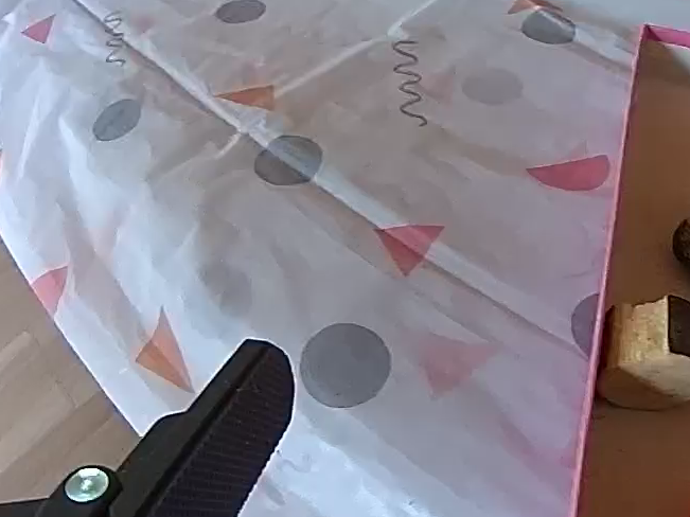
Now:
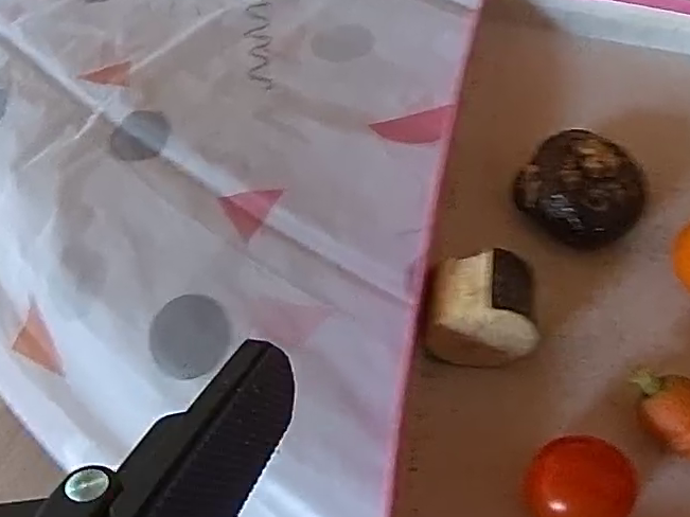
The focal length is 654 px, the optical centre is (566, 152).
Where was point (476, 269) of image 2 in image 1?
[654, 315]
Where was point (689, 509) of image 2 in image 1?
out of view
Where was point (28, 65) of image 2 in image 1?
[161, 78]
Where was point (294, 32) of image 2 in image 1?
[443, 71]
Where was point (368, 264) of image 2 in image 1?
[532, 305]
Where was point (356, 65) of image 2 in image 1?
[510, 109]
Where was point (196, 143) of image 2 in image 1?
[350, 173]
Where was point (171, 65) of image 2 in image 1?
[318, 93]
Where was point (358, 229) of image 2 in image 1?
[521, 270]
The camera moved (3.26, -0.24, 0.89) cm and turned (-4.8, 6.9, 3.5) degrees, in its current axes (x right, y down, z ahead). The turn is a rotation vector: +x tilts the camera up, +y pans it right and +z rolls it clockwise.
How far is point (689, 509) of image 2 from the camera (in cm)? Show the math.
Same point in image 1: out of view, so can't triangulate
Depth: about 17.5 cm
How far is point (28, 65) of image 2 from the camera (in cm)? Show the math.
Same point in image 1: (161, 78)
Lens distortion: too large to triangulate
Depth: about 24.6 cm
